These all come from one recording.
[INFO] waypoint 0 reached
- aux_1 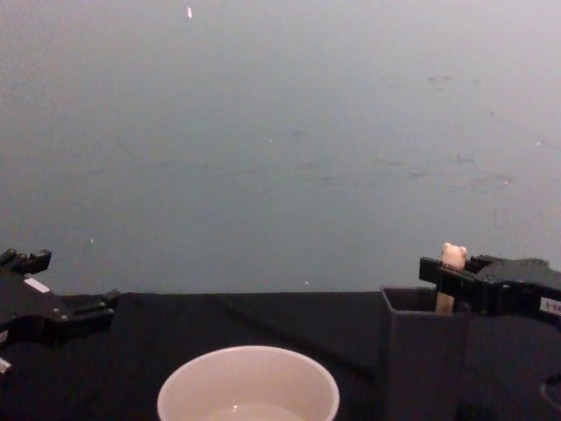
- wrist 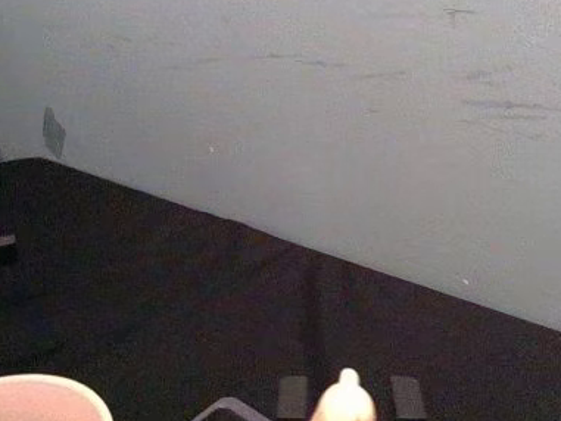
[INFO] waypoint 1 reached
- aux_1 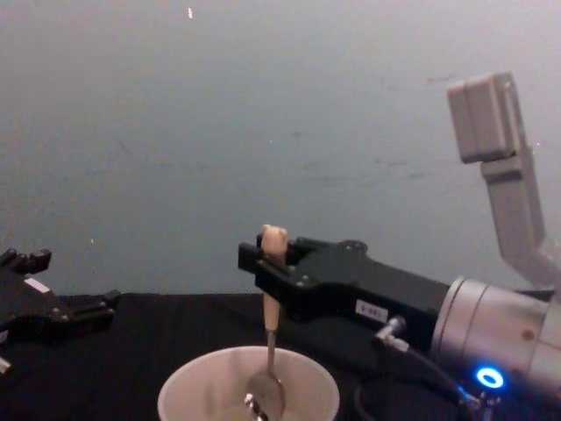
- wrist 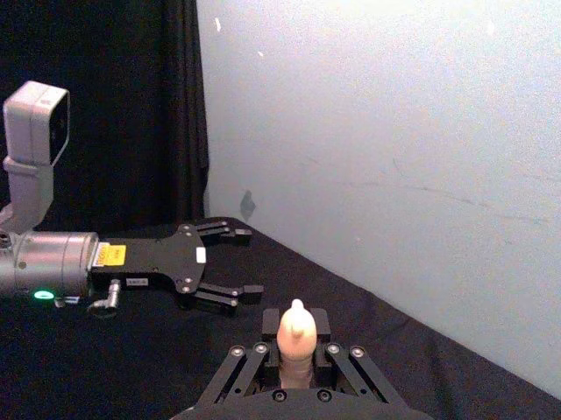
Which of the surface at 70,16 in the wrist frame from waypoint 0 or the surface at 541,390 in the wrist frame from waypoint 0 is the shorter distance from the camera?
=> the surface at 541,390 in the wrist frame from waypoint 0
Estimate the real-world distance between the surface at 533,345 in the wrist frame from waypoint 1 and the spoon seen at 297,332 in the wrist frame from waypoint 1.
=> 364 millimetres
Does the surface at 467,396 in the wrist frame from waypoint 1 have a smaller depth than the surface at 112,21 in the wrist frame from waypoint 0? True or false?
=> true
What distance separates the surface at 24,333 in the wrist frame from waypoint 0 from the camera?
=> 475 millimetres
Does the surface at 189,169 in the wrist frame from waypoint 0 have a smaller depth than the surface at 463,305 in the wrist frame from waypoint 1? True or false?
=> false
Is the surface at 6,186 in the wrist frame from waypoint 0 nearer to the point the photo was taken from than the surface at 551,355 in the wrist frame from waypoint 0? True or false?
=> false
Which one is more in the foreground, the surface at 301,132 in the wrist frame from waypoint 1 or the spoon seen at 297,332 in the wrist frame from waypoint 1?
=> the spoon seen at 297,332 in the wrist frame from waypoint 1
